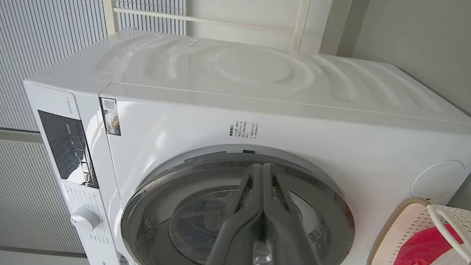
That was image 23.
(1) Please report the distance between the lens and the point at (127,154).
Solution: 49.0 cm.
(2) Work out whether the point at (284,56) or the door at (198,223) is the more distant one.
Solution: The point at (284,56).
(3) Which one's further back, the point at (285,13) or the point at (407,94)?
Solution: The point at (285,13).
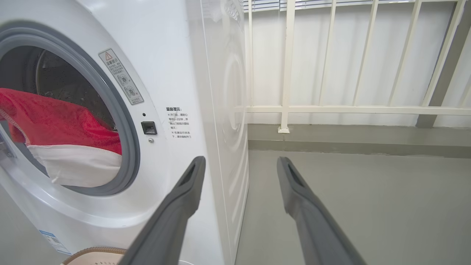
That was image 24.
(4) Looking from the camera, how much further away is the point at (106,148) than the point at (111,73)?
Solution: 9.2 cm.
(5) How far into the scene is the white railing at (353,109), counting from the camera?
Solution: 112.3 cm.
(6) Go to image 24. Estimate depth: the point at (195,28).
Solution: 21.7 cm.
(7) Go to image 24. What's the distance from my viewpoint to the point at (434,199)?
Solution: 71.7 cm.
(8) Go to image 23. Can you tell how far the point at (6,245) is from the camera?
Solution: 228.3 cm.
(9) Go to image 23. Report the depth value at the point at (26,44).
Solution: 150.5 cm.
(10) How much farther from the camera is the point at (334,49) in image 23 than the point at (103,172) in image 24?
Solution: 85.7 cm.
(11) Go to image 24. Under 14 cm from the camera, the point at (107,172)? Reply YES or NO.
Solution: NO.
